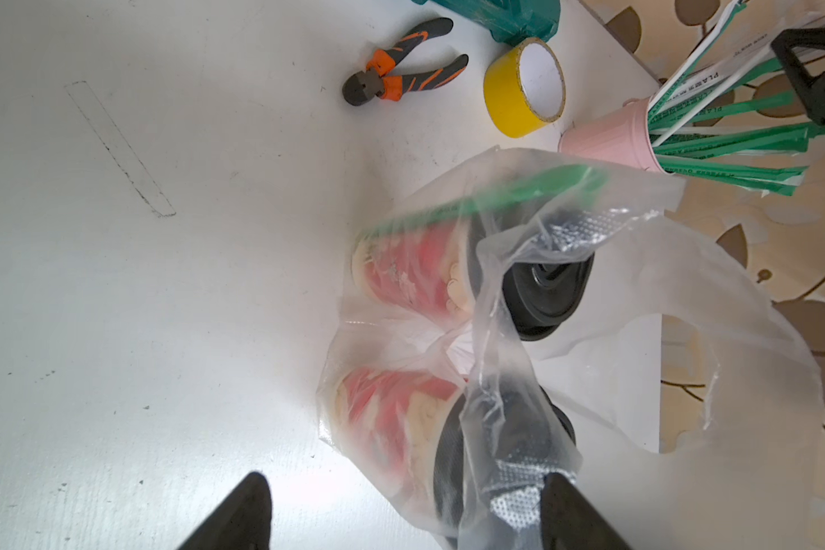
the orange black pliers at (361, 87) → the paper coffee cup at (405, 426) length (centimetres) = 27.0
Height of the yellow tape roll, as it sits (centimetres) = 5.0
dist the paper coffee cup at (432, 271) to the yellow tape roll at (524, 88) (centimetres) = 32.8
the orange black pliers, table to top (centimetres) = 1.9
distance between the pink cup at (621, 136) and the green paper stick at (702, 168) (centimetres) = 9.3
